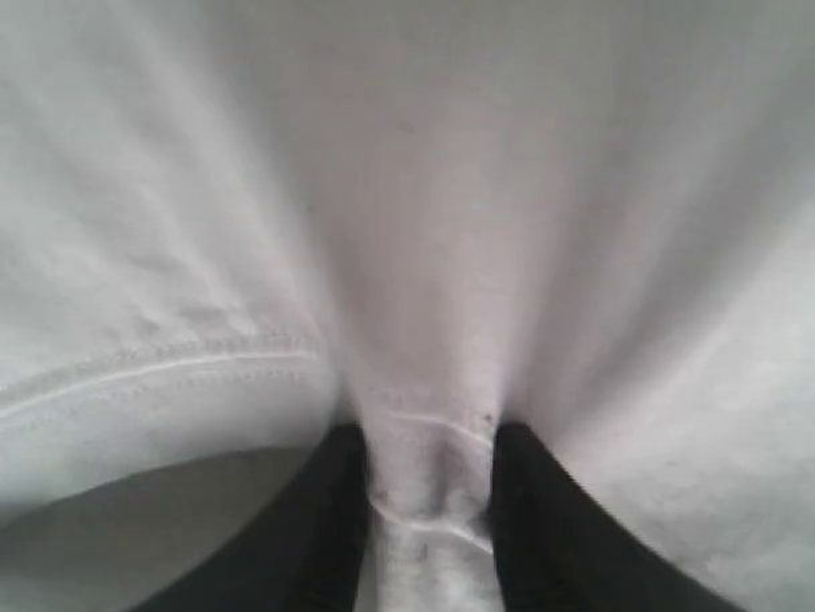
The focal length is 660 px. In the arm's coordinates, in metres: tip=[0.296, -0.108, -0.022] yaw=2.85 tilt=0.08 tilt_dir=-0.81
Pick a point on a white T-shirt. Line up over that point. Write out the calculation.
White T-shirt: pixel (432, 220)
Going straight down, the gripper lands at: (424, 461)
Gap right in the image ≈ 0.000 m
Gap up in the image ≈ 0.047 m
Image right, in the arm's axes = (cos(yaw), sin(yaw)) = (cos(2.85), sin(2.85)) = (-0.958, 0.287)
Image up, in the arm's axes = (-sin(yaw), cos(yaw)) = (-0.287, -0.958)
Move = gap right · image right + gap up · image up = 0.000 · (-0.958, 0.287) + 0.047 · (-0.287, -0.958) = (-0.013, -0.045) m
New position = tip + move = (0.296, -0.108) + (-0.013, -0.045) = (0.283, -0.153) m
Length of the move = √((-0.013)² + (-0.045)²) = 0.047 m
Lined up to begin with (within 0.02 m)? 0.047 ≥ 0.02, so no
